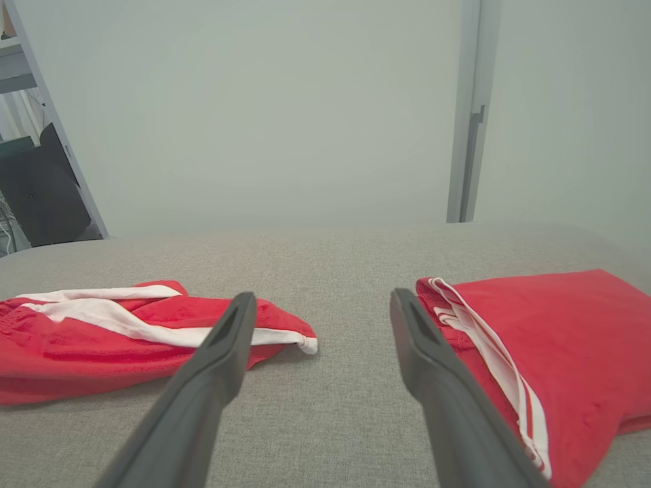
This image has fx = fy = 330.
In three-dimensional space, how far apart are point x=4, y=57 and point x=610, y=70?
About 1.408 metres.

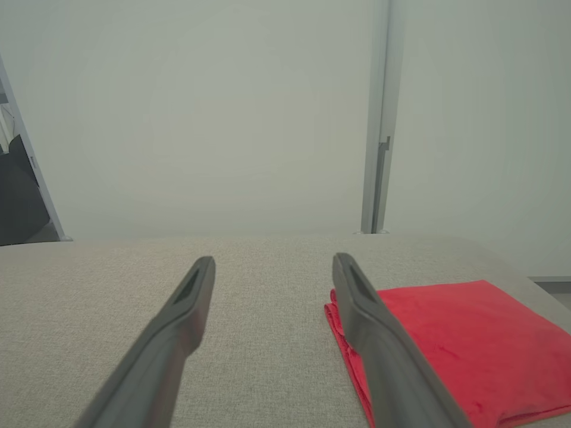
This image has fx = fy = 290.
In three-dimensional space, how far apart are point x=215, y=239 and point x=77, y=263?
About 0.234 metres.

